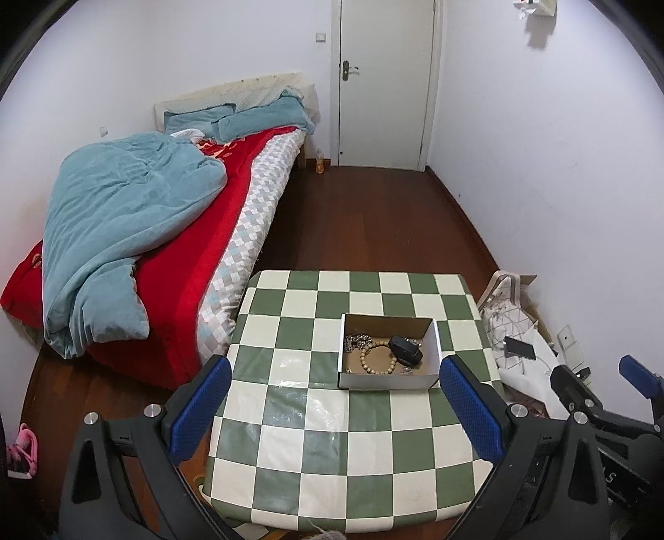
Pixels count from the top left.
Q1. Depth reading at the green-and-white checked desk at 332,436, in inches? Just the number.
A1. 14.5

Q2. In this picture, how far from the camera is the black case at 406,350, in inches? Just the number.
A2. 17.0

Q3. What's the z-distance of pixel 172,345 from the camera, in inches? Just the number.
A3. 19.5

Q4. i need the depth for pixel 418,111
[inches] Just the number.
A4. 71.0

